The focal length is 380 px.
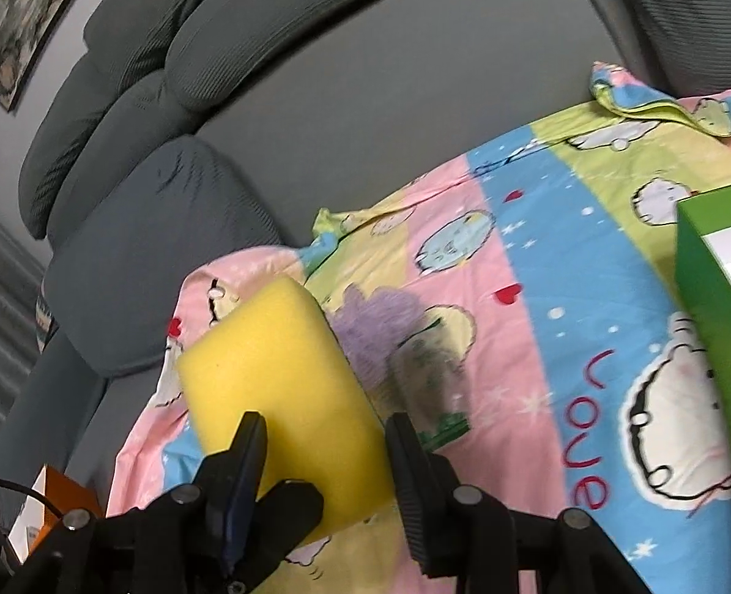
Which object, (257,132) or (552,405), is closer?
(552,405)

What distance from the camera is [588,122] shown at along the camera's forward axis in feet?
1.346

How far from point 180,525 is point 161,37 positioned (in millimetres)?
768

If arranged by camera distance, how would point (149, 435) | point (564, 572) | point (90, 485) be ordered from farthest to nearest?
point (90, 485), point (149, 435), point (564, 572)

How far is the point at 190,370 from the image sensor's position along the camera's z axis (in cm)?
14.6

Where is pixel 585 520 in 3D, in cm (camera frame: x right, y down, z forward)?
(5.1, 4.8, 6.3)

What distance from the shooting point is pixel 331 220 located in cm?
63.6

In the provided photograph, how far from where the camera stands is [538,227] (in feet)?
1.120

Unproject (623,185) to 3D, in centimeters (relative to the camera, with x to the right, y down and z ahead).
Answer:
(26.3, -11.8, 30.4)

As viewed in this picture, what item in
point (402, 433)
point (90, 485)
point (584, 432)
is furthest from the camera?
point (90, 485)

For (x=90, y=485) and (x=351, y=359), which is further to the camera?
(x=90, y=485)

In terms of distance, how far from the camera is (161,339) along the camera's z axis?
620 mm

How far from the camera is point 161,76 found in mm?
541

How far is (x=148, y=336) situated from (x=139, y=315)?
4.6cm

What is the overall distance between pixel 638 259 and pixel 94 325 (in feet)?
3.000

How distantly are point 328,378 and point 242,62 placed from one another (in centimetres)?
58.5

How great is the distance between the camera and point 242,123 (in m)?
0.590

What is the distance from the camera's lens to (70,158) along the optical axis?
642 mm

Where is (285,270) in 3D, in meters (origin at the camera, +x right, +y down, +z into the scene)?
(-0.120, -0.041, 0.556)

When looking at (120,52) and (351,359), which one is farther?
(120,52)

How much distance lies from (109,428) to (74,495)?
230mm

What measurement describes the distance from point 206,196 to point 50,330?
33.72 inches

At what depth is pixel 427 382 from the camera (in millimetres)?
239
